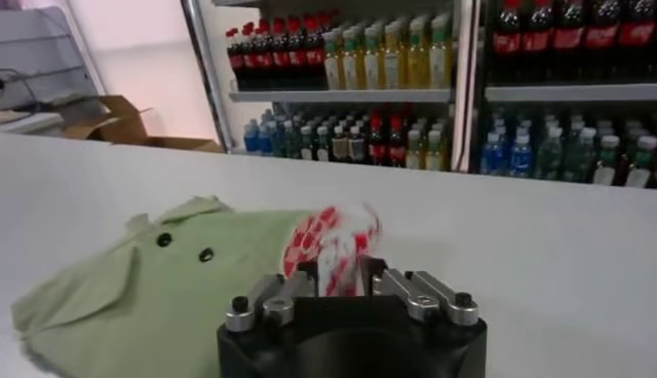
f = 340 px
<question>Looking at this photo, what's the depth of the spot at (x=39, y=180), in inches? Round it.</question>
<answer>Estimated at 24 in.</answer>
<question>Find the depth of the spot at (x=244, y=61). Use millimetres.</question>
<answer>It's 1313 mm away.</answer>
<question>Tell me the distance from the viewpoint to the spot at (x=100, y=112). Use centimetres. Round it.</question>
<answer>The camera is 279 cm from the spot at (x=100, y=112).</answer>
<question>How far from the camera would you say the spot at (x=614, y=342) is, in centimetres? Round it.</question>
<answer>The depth is 22 cm.</answer>
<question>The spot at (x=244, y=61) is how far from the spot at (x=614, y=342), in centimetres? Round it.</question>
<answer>Looks like 135 cm.</answer>
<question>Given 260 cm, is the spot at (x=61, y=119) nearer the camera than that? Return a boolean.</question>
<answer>true</answer>
